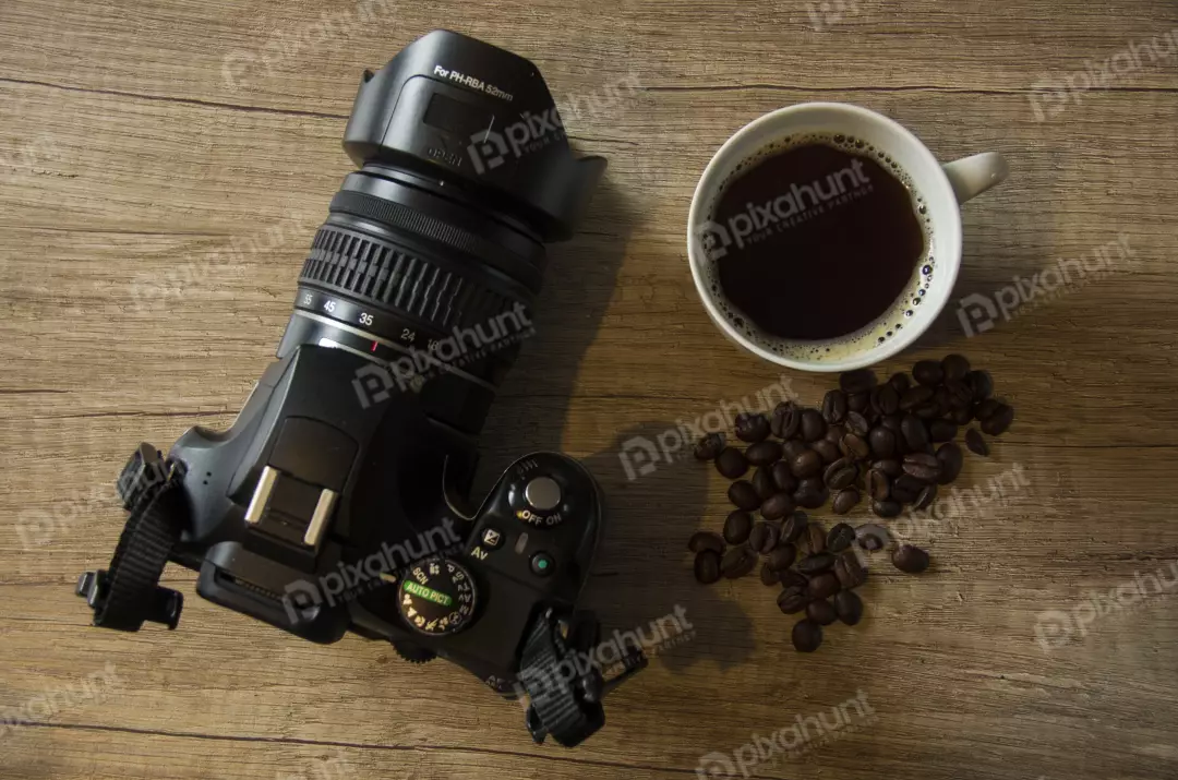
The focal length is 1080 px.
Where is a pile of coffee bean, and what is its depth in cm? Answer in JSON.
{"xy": [841, 472], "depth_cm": 38.7}
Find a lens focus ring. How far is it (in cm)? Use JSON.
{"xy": [398, 280], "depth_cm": 33.9}
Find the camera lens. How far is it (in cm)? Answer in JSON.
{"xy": [444, 222], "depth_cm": 34.1}
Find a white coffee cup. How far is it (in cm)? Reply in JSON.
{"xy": [921, 180], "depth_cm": 36.5}
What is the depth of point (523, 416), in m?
0.404
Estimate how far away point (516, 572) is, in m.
0.336
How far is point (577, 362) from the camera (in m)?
0.405
